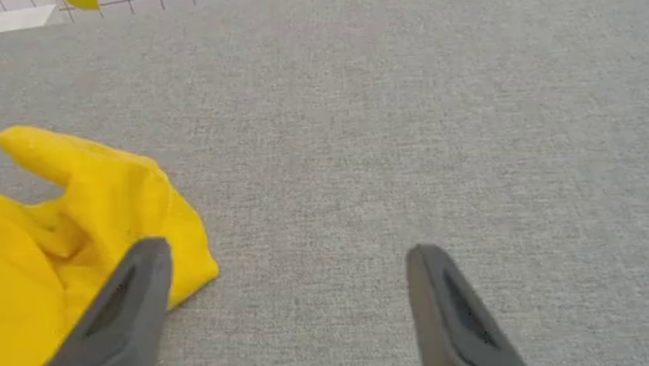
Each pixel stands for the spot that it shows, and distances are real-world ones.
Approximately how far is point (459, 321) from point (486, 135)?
18.6 centimetres

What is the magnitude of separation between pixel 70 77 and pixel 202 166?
126mm

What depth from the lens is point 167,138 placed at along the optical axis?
0.942ft

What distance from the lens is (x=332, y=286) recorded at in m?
0.217

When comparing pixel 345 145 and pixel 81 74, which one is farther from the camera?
pixel 81 74

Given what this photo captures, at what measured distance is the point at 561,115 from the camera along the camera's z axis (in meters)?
0.275

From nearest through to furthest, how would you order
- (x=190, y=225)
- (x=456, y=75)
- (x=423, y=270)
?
(x=423, y=270)
(x=190, y=225)
(x=456, y=75)

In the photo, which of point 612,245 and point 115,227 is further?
point 612,245

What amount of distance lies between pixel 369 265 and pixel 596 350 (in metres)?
0.076

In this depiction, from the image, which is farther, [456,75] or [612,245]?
[456,75]

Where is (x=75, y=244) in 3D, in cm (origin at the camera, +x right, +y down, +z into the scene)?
(-8.7, 2.2, 20.7)

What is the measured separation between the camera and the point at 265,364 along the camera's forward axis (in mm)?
198

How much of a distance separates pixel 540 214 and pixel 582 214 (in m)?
0.015

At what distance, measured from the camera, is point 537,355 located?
0.194m

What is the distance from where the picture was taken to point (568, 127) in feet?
0.880

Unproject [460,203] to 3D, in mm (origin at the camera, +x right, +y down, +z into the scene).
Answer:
(52, 8, 241)

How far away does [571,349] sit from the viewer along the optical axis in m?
0.196

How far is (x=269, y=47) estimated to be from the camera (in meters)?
0.341

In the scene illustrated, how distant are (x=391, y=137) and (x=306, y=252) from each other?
0.072 meters

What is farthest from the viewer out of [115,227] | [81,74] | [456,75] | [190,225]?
[81,74]

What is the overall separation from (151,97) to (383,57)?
0.400 ft

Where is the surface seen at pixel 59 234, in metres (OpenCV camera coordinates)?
(-0.093, 0.018, 0.208)

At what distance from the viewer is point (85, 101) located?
12.52 inches
